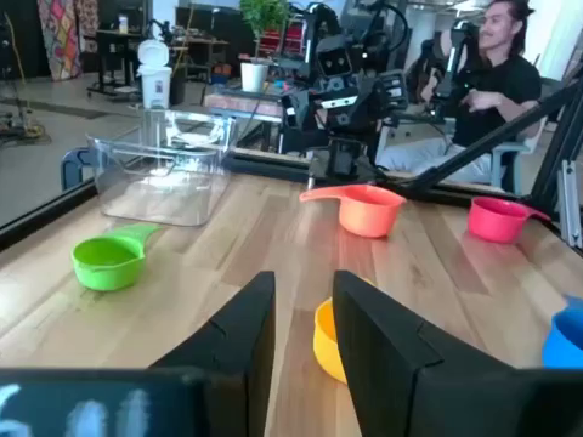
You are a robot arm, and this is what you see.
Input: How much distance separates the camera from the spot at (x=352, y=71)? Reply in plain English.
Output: From the lens, the spot at (x=352, y=71) is about 0.56 m away.
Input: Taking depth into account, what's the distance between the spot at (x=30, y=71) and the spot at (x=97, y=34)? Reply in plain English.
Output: A straight line from the spot at (x=30, y=71) to the spot at (x=97, y=34) would be 0.87 m long.
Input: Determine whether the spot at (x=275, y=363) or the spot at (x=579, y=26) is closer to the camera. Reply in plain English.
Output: Of the spot at (x=275, y=363) and the spot at (x=579, y=26), the camera is closer to the spot at (x=275, y=363).
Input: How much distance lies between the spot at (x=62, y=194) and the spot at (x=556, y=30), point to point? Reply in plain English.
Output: A straight line from the spot at (x=62, y=194) to the spot at (x=556, y=30) would be 4.45 m long.
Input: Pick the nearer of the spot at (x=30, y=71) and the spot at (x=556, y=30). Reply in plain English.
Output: Of the spot at (x=30, y=71) and the spot at (x=556, y=30), the camera is closer to the spot at (x=556, y=30).
